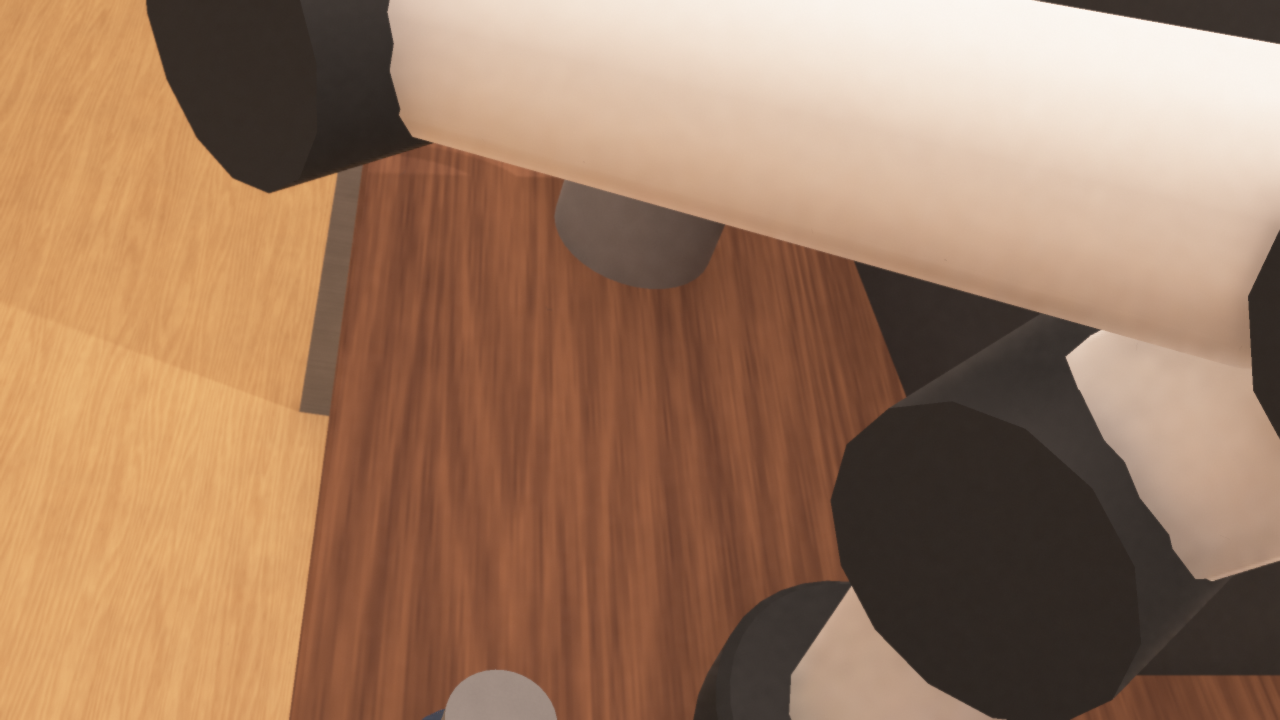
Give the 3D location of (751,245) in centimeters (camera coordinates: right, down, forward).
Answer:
(5.9, -6.1, 72.0)

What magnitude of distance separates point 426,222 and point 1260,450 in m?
0.436

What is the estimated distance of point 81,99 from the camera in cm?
168.3

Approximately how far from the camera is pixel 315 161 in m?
0.397

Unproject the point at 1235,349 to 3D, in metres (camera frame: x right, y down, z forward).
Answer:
(0.133, -0.002, 0.303)

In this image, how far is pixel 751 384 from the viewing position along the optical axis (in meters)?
0.646

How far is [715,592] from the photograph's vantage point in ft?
1.822

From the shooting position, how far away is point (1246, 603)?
555mm

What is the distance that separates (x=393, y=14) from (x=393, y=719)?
24.3cm

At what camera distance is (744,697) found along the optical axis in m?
0.482

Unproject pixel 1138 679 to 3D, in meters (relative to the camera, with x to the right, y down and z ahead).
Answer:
(0.215, 0.138, 0.587)

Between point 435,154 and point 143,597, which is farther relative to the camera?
point 143,597

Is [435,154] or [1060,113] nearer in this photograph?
[1060,113]

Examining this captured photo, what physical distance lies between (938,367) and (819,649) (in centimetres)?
21.5

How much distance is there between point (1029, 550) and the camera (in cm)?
35.1

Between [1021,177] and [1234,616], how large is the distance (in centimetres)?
33.6

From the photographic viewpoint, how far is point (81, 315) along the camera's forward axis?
1450 millimetres

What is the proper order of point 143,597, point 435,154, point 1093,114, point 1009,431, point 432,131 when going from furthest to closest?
point 143,597, point 435,154, point 432,131, point 1009,431, point 1093,114

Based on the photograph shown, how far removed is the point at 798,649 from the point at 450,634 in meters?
0.129

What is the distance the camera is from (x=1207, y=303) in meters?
0.296

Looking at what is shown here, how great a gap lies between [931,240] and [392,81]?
165 millimetres

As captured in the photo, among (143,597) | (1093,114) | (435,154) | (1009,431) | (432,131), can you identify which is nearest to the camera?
(1093,114)

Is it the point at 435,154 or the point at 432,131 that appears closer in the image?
the point at 432,131
